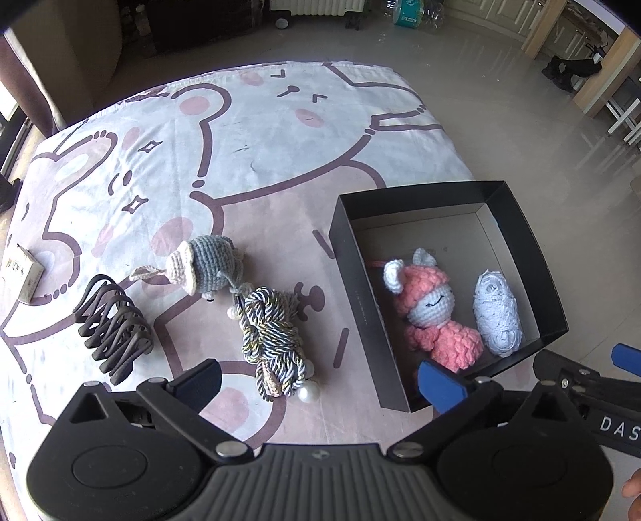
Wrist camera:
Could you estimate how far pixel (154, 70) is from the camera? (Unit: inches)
about 25.2 inches
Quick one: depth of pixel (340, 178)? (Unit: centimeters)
about 32.4 centimeters
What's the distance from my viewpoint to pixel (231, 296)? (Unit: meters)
about 0.270 meters
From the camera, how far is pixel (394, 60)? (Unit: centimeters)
about 74.4 centimeters
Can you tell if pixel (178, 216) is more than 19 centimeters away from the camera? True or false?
true
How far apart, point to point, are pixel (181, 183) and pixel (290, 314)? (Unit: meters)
about 0.205 meters
